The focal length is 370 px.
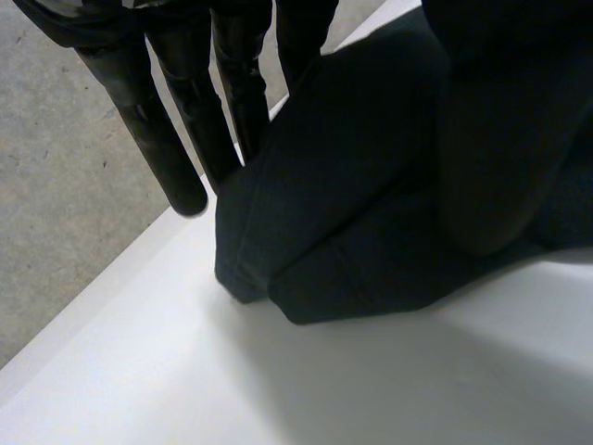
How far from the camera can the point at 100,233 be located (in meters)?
0.49

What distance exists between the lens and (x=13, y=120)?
17.00 inches

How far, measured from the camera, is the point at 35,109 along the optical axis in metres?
0.44

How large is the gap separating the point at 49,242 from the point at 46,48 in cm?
23.9

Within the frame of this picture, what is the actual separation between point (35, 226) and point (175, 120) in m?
0.23

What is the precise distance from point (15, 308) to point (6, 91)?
264 millimetres

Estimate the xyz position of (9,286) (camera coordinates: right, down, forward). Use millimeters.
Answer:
(-357, 75, 447)

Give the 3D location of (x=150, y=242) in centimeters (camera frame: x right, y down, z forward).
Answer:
(-18.5, 2.1, 45.7)

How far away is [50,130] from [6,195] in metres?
0.10

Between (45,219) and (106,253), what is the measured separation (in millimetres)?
83

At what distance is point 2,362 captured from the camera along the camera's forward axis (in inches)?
17.70

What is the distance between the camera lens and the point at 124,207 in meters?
0.50

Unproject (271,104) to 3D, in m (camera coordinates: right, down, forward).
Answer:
(-0.042, -0.202, 0.604)

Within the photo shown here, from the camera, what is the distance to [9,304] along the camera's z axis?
0.45 m

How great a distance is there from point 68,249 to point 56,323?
9.3 cm

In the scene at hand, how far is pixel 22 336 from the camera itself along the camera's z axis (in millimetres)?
459

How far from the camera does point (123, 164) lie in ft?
1.63

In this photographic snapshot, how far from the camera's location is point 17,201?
1.449ft
